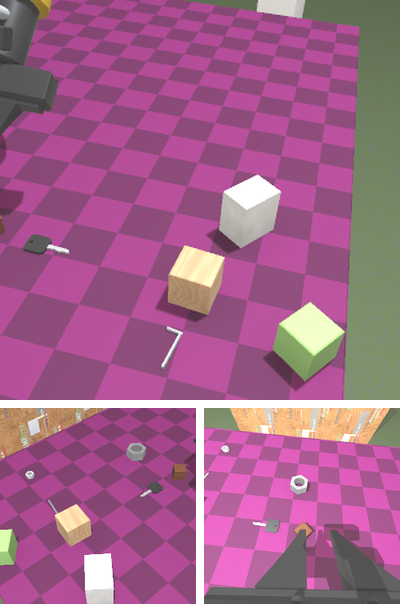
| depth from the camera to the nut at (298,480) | 25.7 cm |
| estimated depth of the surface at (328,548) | 20.2 cm |
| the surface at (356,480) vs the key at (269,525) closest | the key at (269,525) |
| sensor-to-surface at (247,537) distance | 20.4 cm |
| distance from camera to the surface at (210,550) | 19.2 cm |
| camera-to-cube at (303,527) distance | 19.3 cm |
